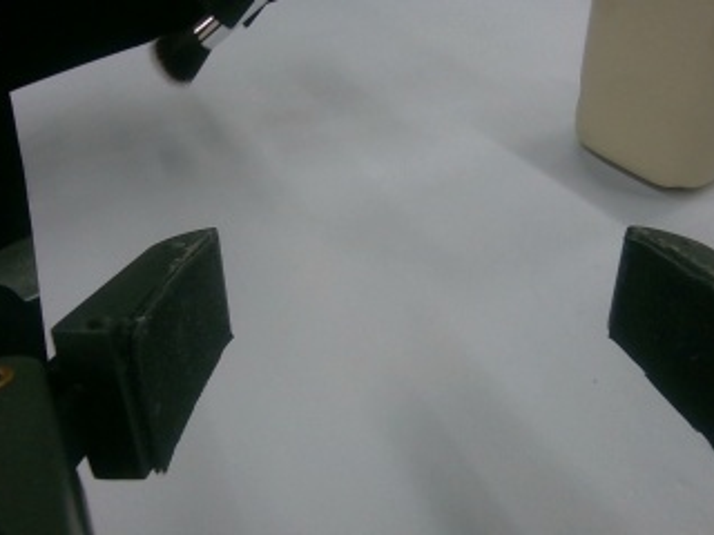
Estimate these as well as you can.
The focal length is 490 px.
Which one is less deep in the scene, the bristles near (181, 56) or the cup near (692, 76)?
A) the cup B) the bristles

A) the cup

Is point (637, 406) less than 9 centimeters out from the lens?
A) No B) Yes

A) No

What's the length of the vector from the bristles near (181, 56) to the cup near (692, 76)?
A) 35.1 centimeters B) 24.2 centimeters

B) 24.2 centimeters

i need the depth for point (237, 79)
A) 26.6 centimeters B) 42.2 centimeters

B) 42.2 centimeters

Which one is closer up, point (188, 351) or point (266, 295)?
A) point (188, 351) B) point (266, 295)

A) point (188, 351)

